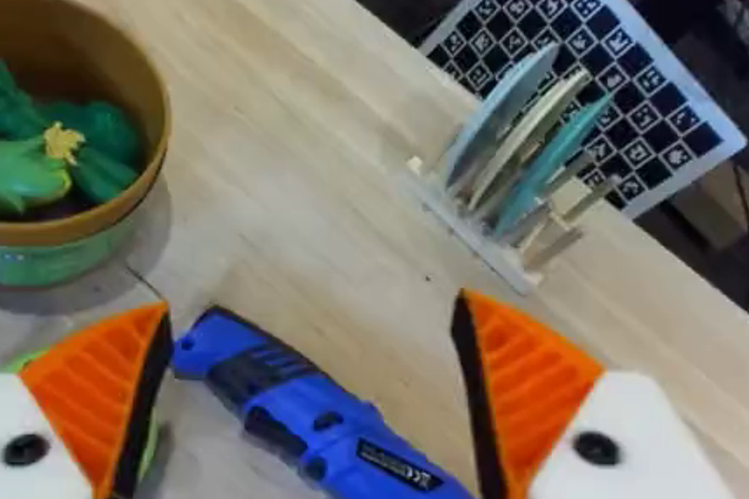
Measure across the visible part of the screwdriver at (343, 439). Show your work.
True span ≈ 5.2 cm
Edges: (313, 482), (371, 403)
Span in the image = √((371 - 313)² + (482 - 403)²) = 98 px
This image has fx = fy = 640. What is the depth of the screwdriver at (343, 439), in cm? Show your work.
Distance = focal length × true span / span in the image = 640 × 5.2 / 98 = 34.0 cm
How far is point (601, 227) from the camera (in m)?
0.52
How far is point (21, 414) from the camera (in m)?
0.13
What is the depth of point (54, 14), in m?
0.33
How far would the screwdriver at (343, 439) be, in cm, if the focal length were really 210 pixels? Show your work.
Distance = focal length × true span / span in the image = 210 × 5.2 / 98 = 11.1 cm
